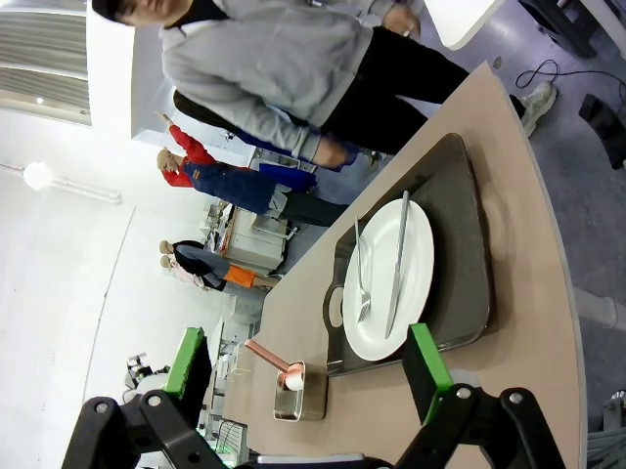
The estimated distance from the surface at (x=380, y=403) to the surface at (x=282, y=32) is 0.88 m.
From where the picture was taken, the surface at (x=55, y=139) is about 4.16 m away.
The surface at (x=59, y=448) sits 3.49 m from the camera.
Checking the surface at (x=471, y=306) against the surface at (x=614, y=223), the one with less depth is the surface at (x=471, y=306).
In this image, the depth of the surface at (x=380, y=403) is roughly 0.49 m.
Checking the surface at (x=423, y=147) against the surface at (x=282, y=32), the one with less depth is the surface at (x=423, y=147).
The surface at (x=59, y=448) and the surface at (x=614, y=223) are 6.14 m apart.
